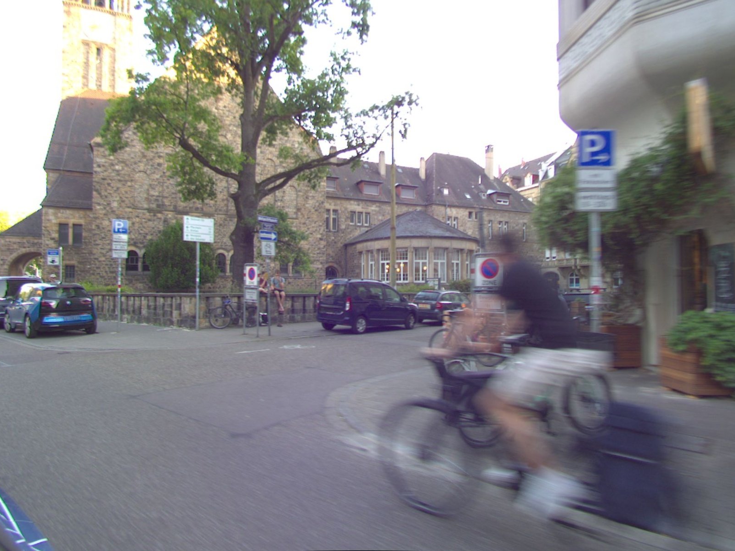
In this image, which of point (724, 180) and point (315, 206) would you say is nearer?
point (724, 180)

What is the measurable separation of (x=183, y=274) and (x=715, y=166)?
31359mm

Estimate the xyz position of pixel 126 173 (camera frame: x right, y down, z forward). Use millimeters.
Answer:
(-16336, -6721, 30892)

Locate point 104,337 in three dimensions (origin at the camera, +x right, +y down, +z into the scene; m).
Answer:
(-7.64, 1.74, 13.23)

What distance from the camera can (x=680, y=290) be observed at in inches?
286

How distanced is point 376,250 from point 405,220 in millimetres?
3811

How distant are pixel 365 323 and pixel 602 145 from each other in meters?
11.0

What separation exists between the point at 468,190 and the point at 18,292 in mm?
40023

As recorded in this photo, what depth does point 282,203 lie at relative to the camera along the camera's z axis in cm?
3533

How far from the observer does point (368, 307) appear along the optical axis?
1540 cm

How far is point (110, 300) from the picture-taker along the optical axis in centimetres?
1858

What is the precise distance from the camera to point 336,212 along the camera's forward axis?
132 ft

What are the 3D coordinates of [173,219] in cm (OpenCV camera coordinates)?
(-1362, -384, 3201)

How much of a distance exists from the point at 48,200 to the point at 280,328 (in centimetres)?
2571

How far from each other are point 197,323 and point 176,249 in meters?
16.7

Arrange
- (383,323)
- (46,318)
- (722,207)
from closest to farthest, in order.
1. (722,207)
2. (46,318)
3. (383,323)

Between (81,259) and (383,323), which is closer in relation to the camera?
(383,323)

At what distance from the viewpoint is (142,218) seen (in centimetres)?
3121

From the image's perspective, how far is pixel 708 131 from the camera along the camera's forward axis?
492cm

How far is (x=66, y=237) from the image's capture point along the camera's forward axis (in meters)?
31.5

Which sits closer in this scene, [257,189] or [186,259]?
[257,189]

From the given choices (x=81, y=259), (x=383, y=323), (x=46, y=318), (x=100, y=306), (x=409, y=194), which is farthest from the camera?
(x=409, y=194)

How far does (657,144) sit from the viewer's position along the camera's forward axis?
20.2ft
